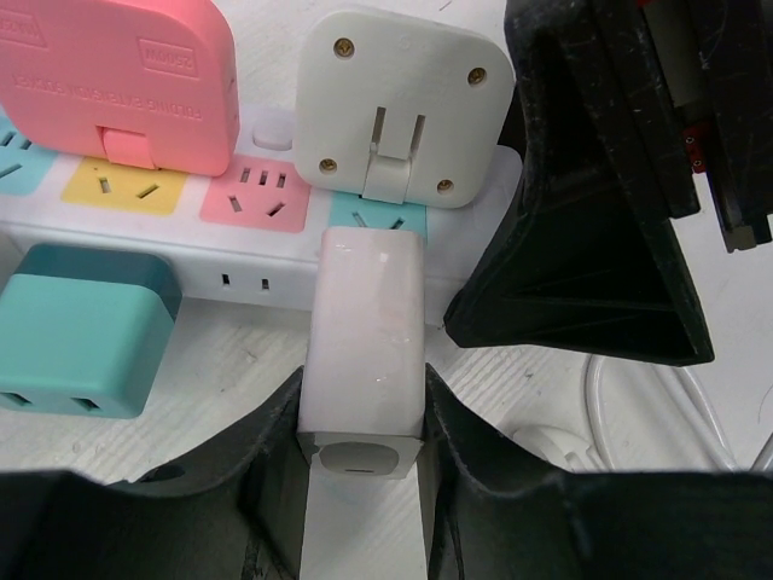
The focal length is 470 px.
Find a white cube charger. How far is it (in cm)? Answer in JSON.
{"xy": [360, 417], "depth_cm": 11.2}
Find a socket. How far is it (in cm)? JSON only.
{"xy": [100, 184], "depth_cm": 14.6}
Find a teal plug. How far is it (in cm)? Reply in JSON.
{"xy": [87, 314], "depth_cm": 12.7}
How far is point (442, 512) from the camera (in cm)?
8.1
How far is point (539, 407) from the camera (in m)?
0.215
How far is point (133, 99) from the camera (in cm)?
12.9
